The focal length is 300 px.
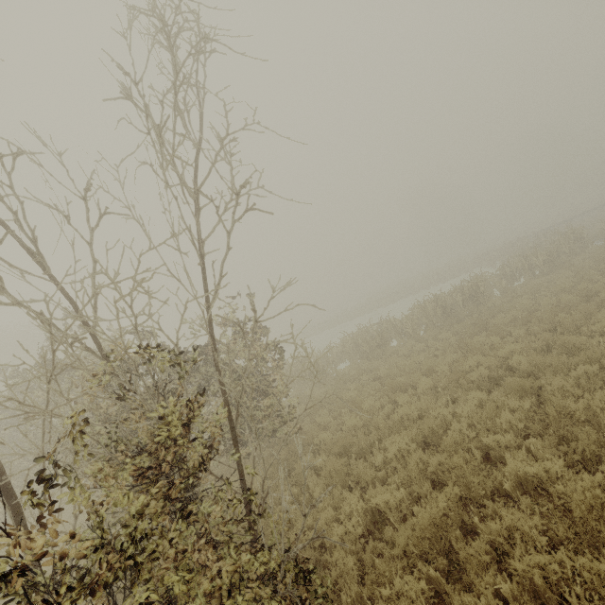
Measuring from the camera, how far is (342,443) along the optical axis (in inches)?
321

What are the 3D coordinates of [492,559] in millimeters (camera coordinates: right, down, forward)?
(2550, 3453, 4070)

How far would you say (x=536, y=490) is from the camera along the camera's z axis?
4801 millimetres

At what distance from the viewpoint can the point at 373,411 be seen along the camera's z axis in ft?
31.2

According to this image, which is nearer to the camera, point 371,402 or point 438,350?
point 371,402

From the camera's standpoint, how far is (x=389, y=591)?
3717 millimetres

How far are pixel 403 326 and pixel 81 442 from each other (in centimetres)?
1542

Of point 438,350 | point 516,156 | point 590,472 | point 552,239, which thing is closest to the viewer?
point 590,472

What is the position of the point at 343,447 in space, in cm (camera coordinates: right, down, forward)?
(107, 378, 788)

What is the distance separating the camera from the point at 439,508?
4699mm

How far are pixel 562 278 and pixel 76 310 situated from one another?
59.2ft

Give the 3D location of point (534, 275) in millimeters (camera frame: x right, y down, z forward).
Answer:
(14265, -1656, 18594)

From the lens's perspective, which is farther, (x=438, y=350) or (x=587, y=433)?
(x=438, y=350)

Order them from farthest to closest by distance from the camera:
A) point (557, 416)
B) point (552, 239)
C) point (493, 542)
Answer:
point (552, 239)
point (557, 416)
point (493, 542)

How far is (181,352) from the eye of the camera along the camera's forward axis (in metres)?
3.69

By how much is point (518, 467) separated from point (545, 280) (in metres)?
14.9

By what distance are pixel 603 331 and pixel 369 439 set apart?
21.3 ft

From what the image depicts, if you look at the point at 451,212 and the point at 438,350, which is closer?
the point at 438,350

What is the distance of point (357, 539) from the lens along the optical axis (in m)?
5.06

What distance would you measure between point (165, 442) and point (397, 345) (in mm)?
13142

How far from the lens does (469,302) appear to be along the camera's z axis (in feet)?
55.1

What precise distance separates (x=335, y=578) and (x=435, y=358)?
9.23 metres
